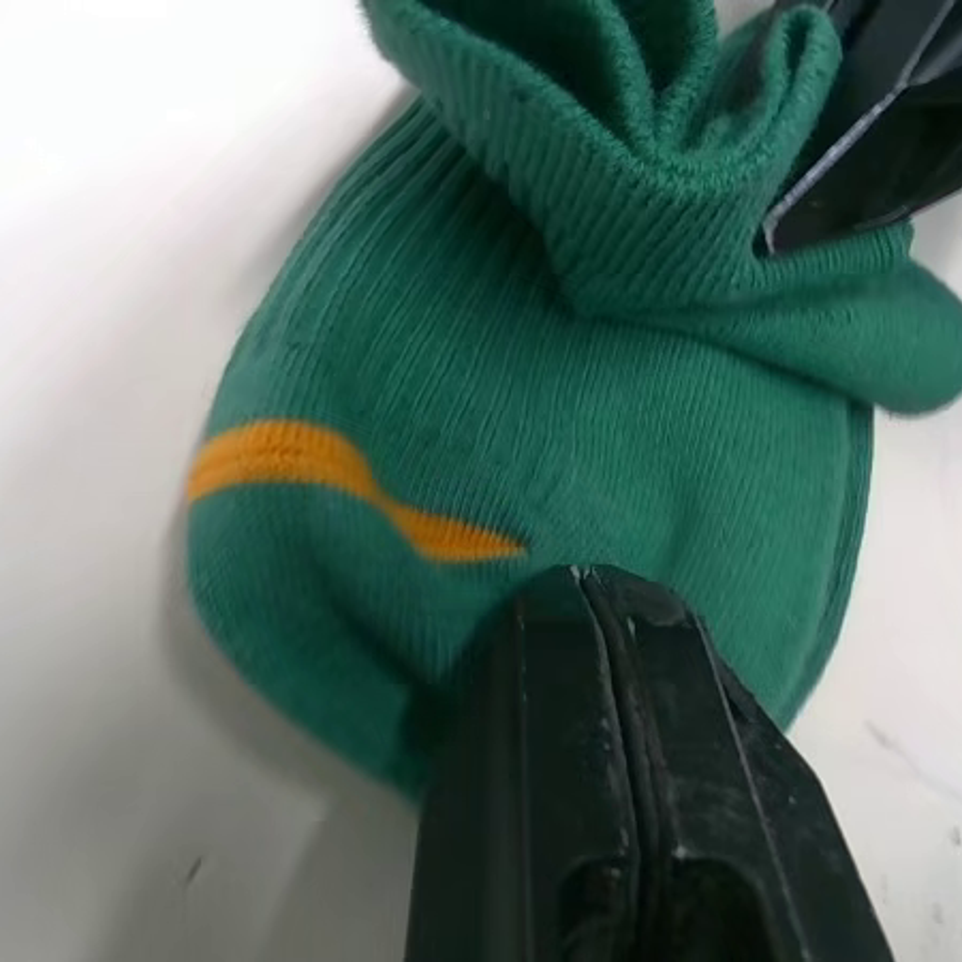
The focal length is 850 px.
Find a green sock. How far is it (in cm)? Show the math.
Pixel: (524, 358)
Opposite edges: (280, 275), (864, 497)
Size in the image = √((864 − 280)² + (497 − 275)²) = 625 px
Real size ≈ 8.3 cm
Depth = focal length × real size / size in the image = 850 × 8.3 / 625 = 11.3 cm
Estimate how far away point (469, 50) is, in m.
0.068
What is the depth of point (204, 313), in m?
0.114
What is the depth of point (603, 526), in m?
0.102
